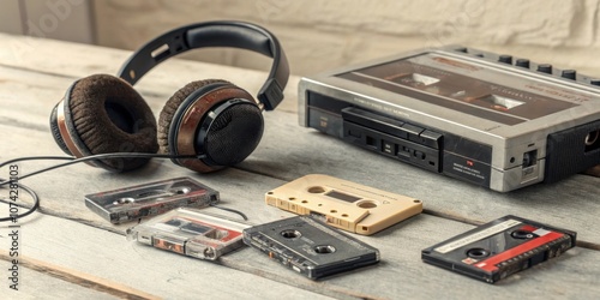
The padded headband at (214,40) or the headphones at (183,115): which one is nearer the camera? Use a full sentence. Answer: Between the padded headband at (214,40) and the headphones at (183,115), the one more in the foreground is the headphones.
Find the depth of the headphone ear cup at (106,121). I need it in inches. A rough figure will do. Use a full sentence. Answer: The headphone ear cup at (106,121) is at a depth of 51 in.
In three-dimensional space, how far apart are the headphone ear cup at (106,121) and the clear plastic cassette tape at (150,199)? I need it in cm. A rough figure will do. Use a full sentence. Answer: The straight-line distance between the headphone ear cup at (106,121) and the clear plastic cassette tape at (150,199) is 9 cm.
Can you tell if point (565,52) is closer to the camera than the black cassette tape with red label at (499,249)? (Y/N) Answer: N
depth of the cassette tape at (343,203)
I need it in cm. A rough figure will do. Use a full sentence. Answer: Along the camera's viewing axis, the cassette tape at (343,203) is 123 cm out.
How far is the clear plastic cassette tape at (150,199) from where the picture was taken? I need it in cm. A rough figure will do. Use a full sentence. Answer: The depth of the clear plastic cassette tape at (150,199) is 125 cm.
